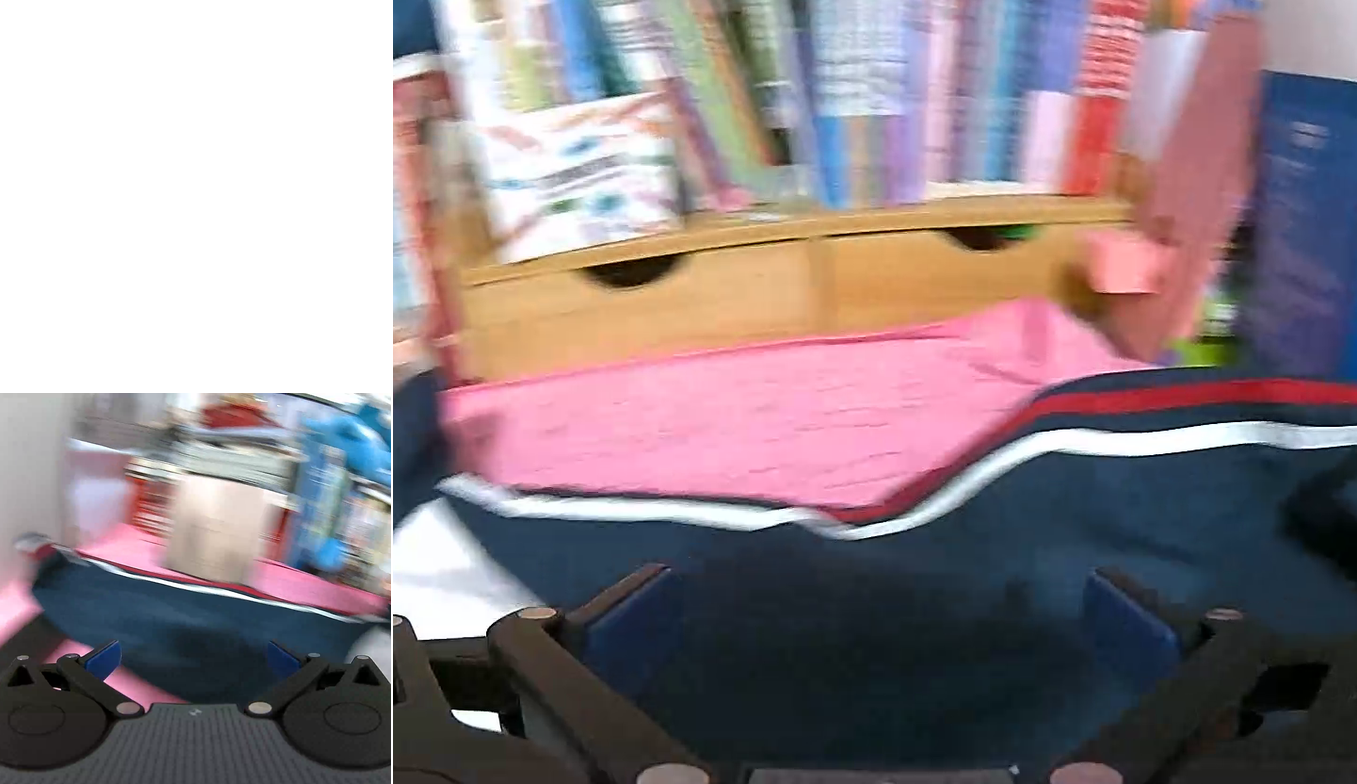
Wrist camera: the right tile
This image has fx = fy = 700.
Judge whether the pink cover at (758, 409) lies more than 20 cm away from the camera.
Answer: yes
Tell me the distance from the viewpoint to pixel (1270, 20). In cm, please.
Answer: The camera is 27.5 cm from pixel (1270, 20).
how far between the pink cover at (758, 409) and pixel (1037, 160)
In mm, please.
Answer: Straight line: 273 mm.
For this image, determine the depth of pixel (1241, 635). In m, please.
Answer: Roughly 0.082 m.
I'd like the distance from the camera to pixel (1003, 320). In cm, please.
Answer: 45.0 cm, roughly.
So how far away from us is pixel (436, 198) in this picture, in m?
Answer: Roughly 0.386 m.
